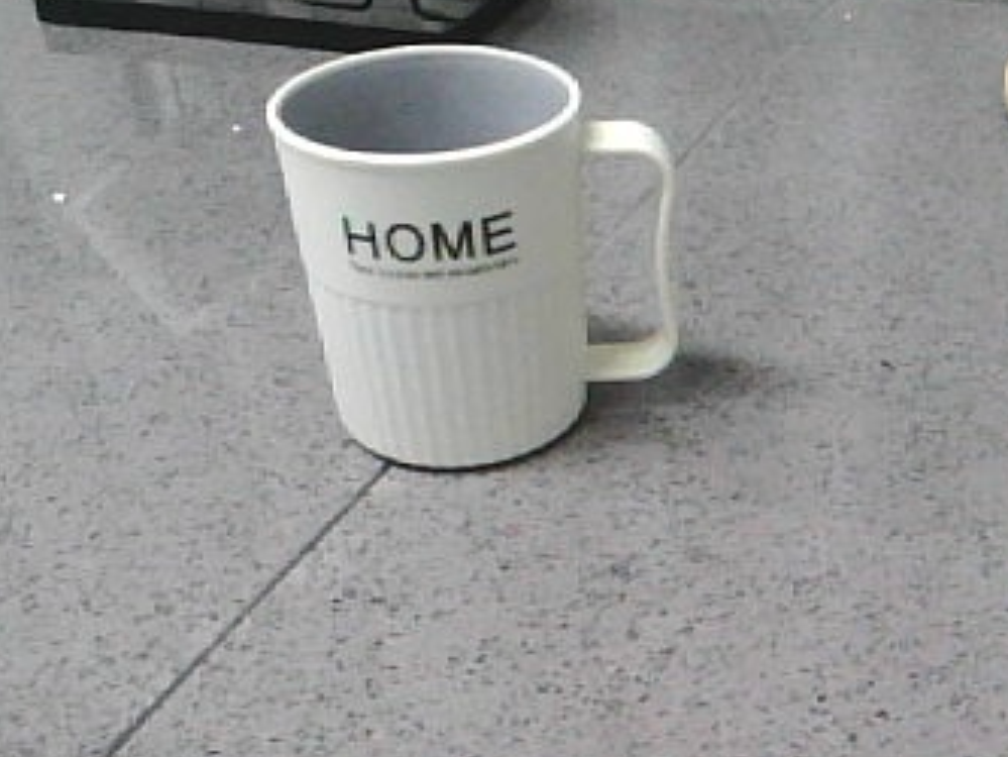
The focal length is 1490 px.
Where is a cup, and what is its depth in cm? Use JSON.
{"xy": [431, 161], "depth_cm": 36.9}
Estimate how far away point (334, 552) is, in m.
0.406
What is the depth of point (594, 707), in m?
0.357
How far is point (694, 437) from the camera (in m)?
0.447
